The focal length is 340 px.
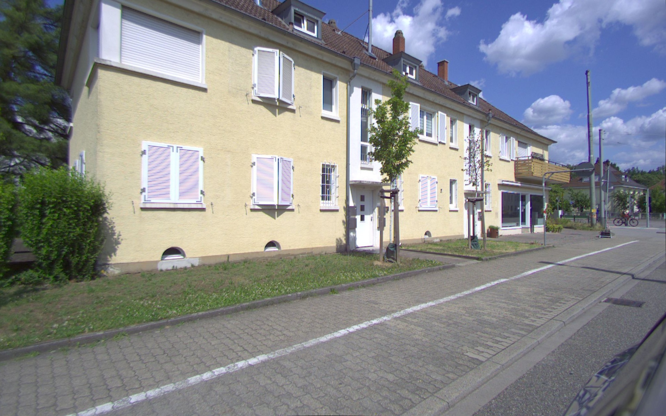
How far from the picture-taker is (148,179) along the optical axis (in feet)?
25.5

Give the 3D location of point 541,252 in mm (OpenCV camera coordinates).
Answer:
(7264, 1591, 11753)

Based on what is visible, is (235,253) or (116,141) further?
(235,253)

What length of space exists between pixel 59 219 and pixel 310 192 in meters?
6.34

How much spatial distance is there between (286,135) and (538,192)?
20172 mm

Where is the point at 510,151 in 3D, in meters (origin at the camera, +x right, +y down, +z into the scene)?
(10.88, -3.02, 20.62)

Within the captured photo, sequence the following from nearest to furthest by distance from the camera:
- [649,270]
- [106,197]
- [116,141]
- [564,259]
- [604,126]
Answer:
[106,197] → [116,141] → [649,270] → [564,259] → [604,126]

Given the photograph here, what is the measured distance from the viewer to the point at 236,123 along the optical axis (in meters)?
9.23

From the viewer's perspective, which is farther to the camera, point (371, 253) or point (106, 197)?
point (371, 253)

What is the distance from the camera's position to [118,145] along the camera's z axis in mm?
7450

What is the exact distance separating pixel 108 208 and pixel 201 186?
2072mm

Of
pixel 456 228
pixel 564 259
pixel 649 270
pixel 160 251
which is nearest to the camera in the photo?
pixel 160 251

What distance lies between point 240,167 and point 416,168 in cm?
793

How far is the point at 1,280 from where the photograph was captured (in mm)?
5911

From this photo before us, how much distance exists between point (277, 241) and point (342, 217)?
2592 mm

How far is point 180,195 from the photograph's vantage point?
26.9ft

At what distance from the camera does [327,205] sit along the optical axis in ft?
36.7

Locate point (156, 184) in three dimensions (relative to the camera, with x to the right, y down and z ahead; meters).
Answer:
(-3.95, -0.43, 7.89)

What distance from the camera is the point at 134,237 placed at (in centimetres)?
763

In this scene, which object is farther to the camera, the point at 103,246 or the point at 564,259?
the point at 564,259

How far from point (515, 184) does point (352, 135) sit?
1371 cm

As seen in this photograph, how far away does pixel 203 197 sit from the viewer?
28.3 ft

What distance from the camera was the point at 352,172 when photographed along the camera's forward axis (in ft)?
39.4
